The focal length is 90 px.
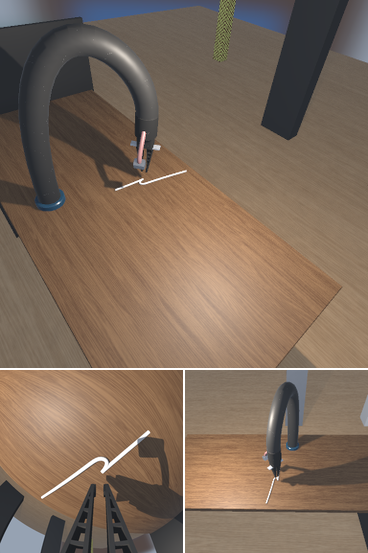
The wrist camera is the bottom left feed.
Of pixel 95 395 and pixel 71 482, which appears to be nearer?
pixel 95 395

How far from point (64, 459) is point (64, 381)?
0.131 metres

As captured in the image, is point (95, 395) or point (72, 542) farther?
point (95, 395)

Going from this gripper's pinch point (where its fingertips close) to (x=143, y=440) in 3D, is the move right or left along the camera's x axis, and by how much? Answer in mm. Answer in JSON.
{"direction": "right", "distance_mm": 78}

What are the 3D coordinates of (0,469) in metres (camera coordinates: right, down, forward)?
(-1.977, 0.176, 1.101)

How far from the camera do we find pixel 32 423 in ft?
0.380

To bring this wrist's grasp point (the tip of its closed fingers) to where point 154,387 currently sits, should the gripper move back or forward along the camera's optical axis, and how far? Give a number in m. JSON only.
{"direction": "back", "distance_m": 0.028}

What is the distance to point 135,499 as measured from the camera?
185 millimetres

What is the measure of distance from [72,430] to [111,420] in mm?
60

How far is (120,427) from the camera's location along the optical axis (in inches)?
4.71

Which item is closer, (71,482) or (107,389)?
(107,389)

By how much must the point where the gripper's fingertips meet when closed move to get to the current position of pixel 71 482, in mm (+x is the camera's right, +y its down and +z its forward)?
(-50, 9, 54)

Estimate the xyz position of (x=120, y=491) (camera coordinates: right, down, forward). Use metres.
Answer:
(0.062, 0.066, 0.172)

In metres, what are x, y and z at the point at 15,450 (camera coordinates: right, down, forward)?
(-0.168, -0.024, 0.136)

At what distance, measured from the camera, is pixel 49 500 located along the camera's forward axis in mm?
190

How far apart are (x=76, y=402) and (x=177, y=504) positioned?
562 mm

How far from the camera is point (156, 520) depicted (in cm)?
27.1

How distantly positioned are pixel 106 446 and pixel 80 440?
4.2 cm

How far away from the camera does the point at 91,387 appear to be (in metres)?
0.095

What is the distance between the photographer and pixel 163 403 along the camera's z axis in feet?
0.303

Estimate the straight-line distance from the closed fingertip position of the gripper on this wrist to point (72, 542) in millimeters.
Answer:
77

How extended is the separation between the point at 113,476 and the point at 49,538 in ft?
6.148

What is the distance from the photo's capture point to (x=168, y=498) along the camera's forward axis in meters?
0.197

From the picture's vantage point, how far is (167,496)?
0.631ft

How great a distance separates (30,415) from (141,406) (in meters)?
0.189
